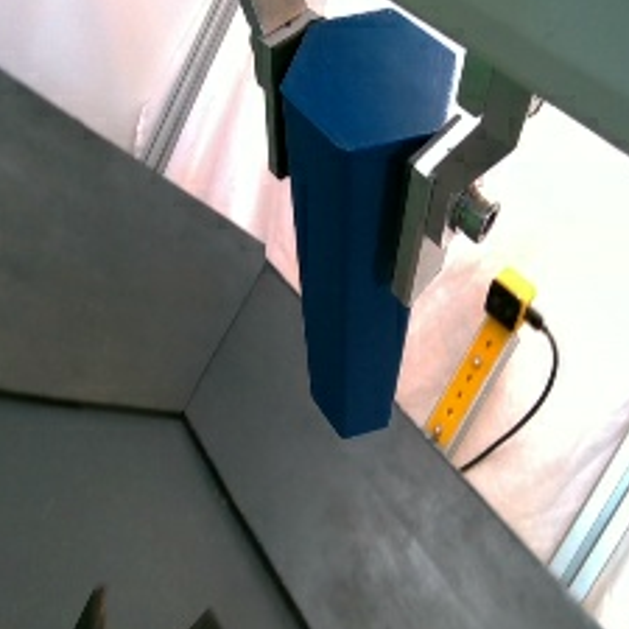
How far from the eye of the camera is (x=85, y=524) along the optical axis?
327 mm

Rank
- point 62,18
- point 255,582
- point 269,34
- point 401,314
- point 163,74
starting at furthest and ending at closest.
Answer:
point 163,74
point 62,18
point 255,582
point 401,314
point 269,34

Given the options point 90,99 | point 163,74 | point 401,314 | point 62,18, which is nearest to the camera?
point 401,314

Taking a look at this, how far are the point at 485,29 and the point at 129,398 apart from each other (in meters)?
0.45

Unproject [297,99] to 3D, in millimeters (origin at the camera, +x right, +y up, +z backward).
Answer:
(-5, 45, -121)

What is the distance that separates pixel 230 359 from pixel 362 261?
1.424ft

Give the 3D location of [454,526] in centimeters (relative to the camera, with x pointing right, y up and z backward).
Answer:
(14.1, -16.0, -44.0)

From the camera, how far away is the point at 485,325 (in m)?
0.54

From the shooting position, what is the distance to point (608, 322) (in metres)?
0.51

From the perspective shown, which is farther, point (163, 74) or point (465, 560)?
point (163, 74)

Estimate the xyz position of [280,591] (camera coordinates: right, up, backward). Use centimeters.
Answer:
(-3.1, -19.4, -41.3)

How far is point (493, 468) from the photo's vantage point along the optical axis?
545 millimetres

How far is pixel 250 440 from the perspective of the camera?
1.606 ft

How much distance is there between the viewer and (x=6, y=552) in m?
0.28

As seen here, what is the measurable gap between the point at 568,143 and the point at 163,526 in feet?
1.88

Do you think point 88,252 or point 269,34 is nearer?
point 269,34

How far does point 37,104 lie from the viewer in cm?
40.0

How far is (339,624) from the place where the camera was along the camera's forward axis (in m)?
0.39

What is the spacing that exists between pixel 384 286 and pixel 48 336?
1.158 feet

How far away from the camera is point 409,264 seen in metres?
0.13

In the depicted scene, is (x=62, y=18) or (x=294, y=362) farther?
(x=62, y=18)

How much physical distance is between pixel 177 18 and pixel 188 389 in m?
0.77

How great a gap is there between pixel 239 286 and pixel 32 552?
362 mm
